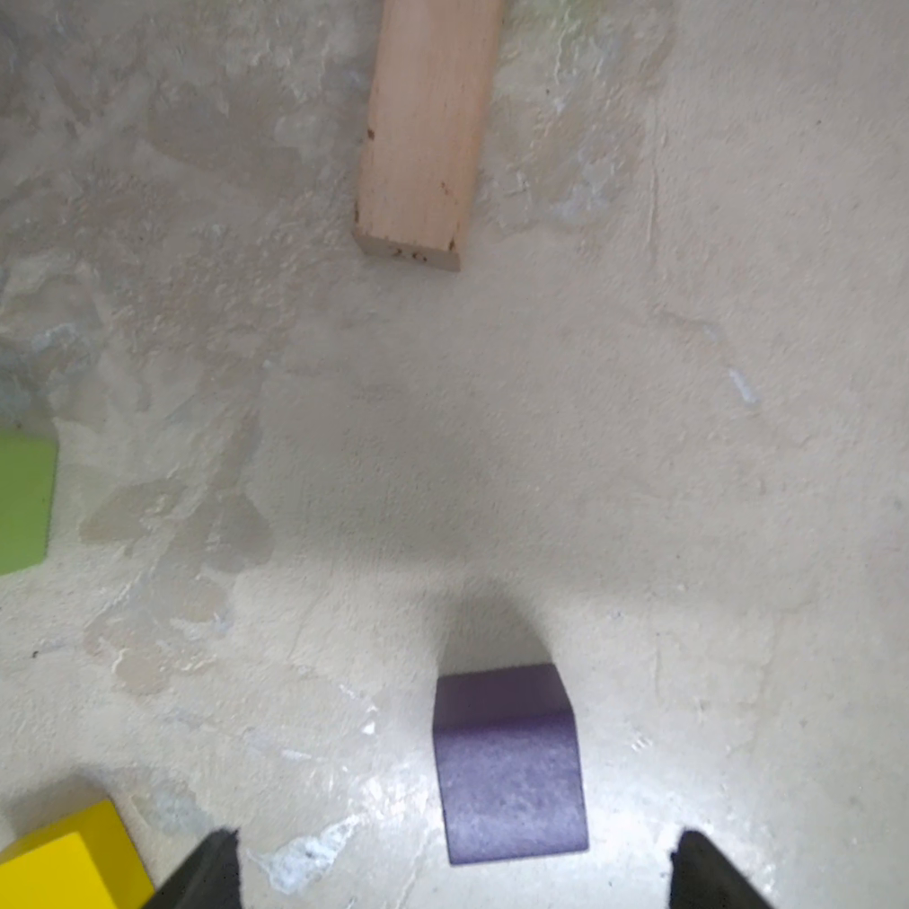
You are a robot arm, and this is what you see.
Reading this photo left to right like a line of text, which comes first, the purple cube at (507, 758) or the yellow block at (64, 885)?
the yellow block
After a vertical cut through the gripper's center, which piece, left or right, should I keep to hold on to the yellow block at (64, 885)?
left
